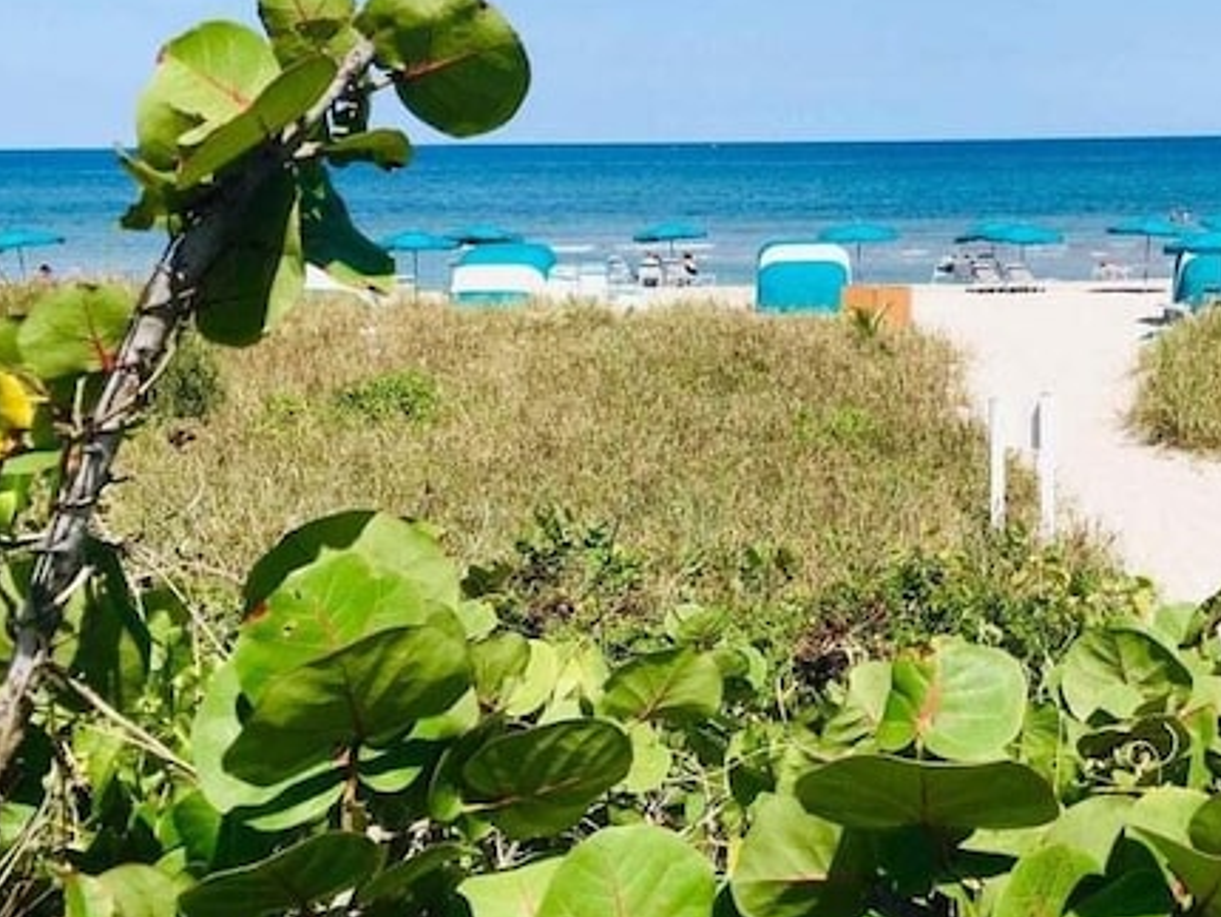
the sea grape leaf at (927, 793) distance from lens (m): 1.69
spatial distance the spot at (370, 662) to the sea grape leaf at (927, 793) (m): 0.40
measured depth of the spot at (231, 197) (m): 1.72
